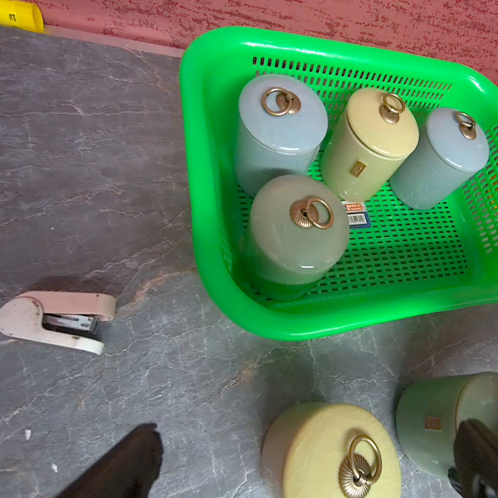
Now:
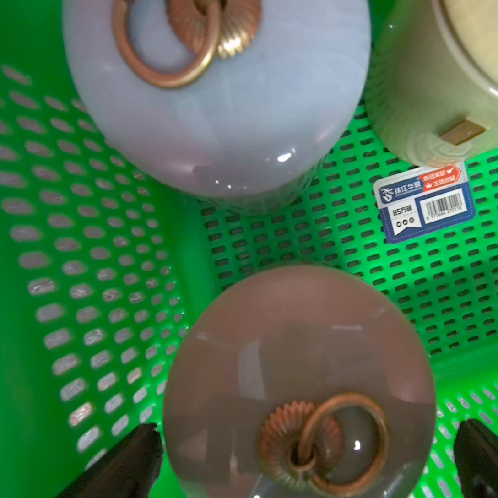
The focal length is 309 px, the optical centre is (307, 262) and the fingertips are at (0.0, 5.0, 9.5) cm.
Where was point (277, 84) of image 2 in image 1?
[301, 124]
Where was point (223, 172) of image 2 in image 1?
[282, 145]
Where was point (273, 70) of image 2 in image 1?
[301, 120]
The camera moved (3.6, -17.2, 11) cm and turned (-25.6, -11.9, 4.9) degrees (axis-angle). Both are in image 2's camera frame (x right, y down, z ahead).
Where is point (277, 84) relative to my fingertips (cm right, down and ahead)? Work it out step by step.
Same point in image 1: (301, 124)
Lens distortion: small, but non-square pixels can throw off triangulation
Estimated depth ≈ 7.6 cm
Right of the camera ≈ -0.7 cm
Down from the camera ≈ -4.1 cm
From the fingertips = (right, down, depth) - fingertips = (-0.7, -4.1, 7.6) - (0.0, 5.0, 9.5) = (-0.7, -9.1, -1.9) cm
Between the fingers? no
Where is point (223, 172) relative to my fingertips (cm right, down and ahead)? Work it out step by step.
Same point in image 1: (282, 145)
Lens distortion: small, but non-square pixels can throw off triangulation
Estimated depth ≈ 8.1 cm
Right of the camera ≈ -2.2 cm
Down from the camera ≈ -2.2 cm
From the fingertips = (right, down, depth) - fingertips = (-2.2, -2.2, 8.1) - (0.0, 5.0, 9.5) = (-2.2, -7.2, -1.4) cm
Between the fingers? no
